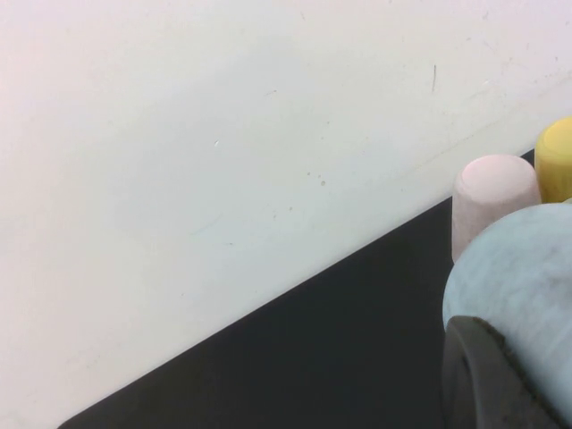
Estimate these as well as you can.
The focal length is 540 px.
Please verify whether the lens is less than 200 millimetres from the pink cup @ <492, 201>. Nope.
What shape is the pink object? It is roughly cylindrical, with a flat, round end facing up.
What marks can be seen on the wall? The wall has small dark specks and scuffs scattered across it.
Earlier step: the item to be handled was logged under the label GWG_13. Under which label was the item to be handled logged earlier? It was logged under the label GWG_13.
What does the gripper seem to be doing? Possibly handling a pale blue object
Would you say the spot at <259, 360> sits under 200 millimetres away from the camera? Nope.
